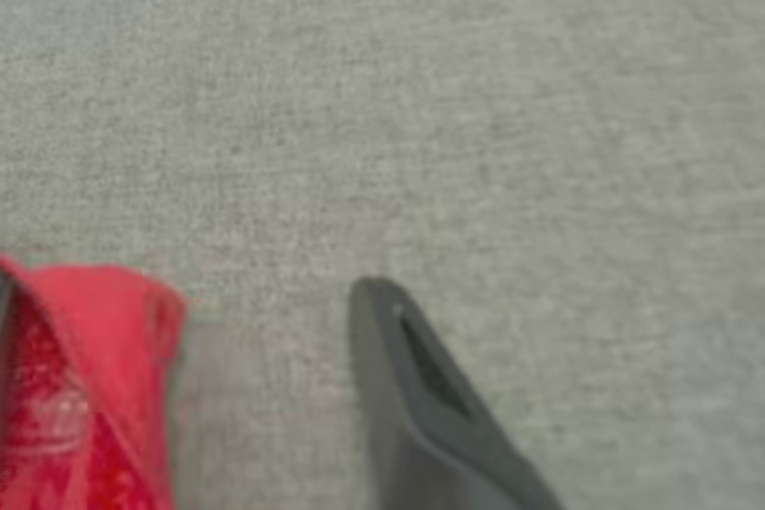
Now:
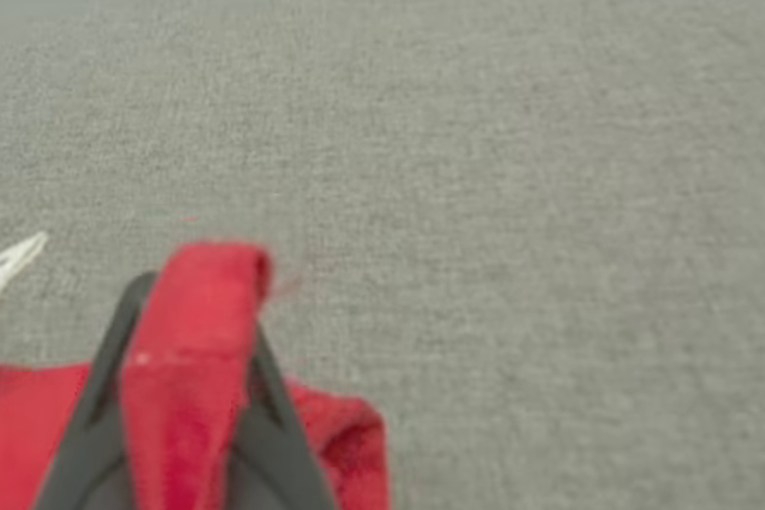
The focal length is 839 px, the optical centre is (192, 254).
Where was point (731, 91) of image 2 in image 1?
out of view
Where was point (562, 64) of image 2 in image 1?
[538, 77]
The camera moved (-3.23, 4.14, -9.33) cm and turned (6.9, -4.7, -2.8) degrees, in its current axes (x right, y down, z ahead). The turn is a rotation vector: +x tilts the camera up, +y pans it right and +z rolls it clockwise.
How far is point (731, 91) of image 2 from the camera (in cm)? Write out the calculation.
Match in image 1: out of view, so can't triangulate
Depth by eye ~ 20.1 cm
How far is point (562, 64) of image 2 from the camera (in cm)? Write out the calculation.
Match in image 1: (538, 77)
Lens distortion: small
Without the rotation = (538, 77) rotated by (-6.9, 4.7, 2.8) degrees = (621, 195)
Disparity in y = 195 - 64 = 131 px
Pixels from centre = 195 - 254 = -59 px
Depth = (focal length * move down - pixels from centre * move ahead) / disparity = (839 * 4.14 - (-59) * (-9.33)) / 131 = (3473.46 - 550.47) / 131 = 2922.99 / 131 = 22.3 cm
